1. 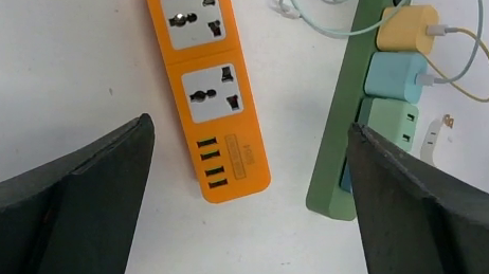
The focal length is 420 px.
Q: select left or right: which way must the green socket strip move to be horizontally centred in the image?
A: Left
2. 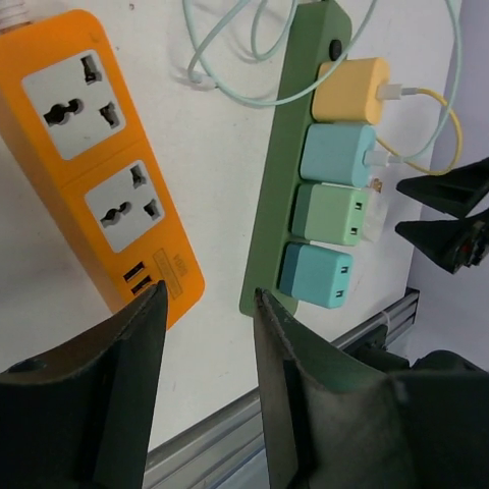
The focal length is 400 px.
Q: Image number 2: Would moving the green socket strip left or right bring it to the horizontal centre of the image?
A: Left
